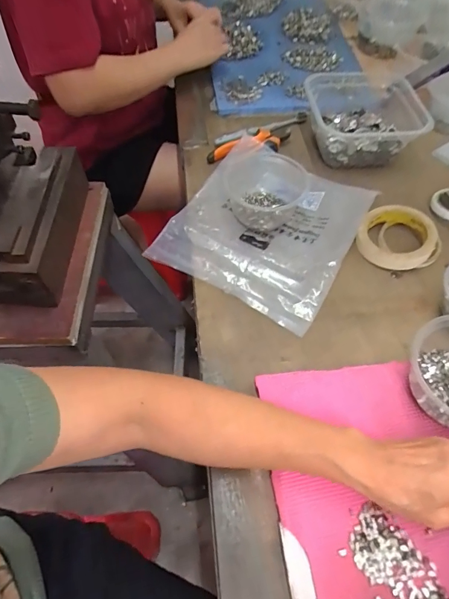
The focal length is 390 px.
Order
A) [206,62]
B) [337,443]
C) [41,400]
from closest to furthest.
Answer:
[41,400], [337,443], [206,62]

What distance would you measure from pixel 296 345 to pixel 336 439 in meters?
0.134

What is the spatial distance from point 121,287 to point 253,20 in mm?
682

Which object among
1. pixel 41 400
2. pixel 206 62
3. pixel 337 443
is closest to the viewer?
pixel 41 400

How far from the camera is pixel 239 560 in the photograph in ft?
1.122

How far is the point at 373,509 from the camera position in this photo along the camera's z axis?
349 mm

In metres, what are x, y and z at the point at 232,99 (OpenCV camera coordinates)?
(0.014, -0.366, 0.708)

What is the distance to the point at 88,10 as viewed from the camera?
52.4 centimetres

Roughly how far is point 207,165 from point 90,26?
25.4 centimetres

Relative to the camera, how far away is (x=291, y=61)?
78.3 centimetres

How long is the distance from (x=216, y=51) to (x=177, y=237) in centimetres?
43.9

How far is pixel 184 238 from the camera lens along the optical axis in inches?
21.17

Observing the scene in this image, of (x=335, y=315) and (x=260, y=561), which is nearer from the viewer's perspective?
(x=260, y=561)

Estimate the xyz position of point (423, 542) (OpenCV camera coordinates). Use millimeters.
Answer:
(173, 211, 336)

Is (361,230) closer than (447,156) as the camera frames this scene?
Yes

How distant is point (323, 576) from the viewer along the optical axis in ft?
1.059

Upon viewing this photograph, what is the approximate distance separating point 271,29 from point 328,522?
0.948 m

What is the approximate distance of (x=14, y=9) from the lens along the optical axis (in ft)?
2.080

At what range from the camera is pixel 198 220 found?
560 millimetres

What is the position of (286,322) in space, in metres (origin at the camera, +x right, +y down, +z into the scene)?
(0.074, 0.027, 0.465)

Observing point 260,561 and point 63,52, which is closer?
point 260,561

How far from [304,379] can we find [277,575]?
0.178m

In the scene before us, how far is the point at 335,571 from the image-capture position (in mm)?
325
